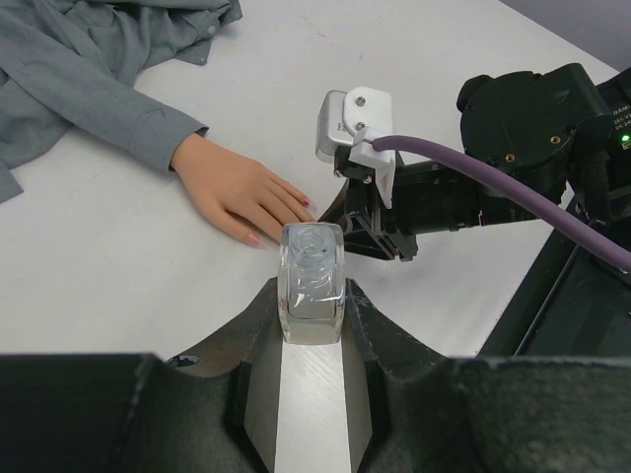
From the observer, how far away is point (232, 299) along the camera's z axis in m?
0.394

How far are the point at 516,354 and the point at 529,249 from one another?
129 mm

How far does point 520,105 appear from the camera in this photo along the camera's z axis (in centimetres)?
20.4

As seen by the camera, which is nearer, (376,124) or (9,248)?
(376,124)

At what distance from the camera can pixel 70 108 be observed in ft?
1.331

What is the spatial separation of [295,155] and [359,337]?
1.325 feet

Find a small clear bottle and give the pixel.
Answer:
(313, 267)

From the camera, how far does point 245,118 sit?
0.487m

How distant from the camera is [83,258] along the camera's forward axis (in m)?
0.393

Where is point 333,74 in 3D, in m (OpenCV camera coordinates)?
(0.022, -0.233, 0.534)

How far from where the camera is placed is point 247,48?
0.535 meters

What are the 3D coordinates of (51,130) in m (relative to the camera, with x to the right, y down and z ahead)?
(-0.299, -0.126, 0.429)

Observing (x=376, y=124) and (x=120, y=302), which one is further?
(x=120, y=302)

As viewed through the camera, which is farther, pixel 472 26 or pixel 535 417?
pixel 472 26

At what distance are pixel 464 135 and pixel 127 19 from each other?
1.561ft

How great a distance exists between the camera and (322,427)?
1.170 feet

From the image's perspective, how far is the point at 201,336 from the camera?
376 mm

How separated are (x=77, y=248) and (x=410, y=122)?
424 mm
